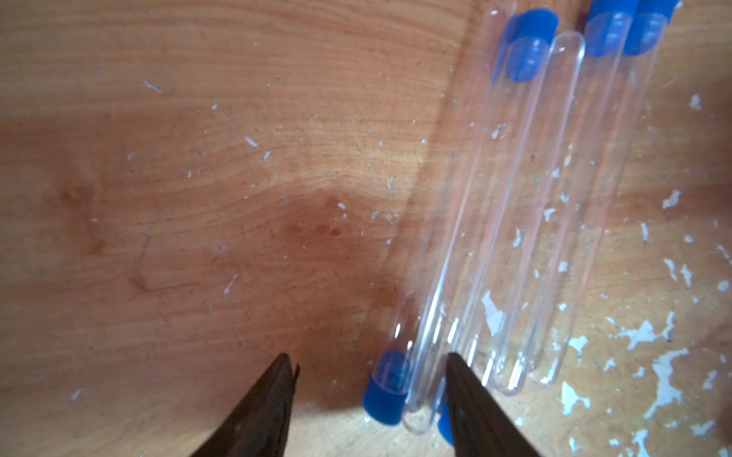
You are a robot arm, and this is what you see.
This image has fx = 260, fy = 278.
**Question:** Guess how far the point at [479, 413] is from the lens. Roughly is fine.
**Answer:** 64 millimetres

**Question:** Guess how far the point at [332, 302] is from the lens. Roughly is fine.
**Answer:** 105 millimetres

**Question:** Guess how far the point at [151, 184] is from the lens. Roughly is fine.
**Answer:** 97 millimetres

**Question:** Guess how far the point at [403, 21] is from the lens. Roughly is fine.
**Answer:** 106 millimetres

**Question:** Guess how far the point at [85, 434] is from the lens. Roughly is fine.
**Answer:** 97 millimetres

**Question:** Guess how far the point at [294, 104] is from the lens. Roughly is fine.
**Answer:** 102 millimetres

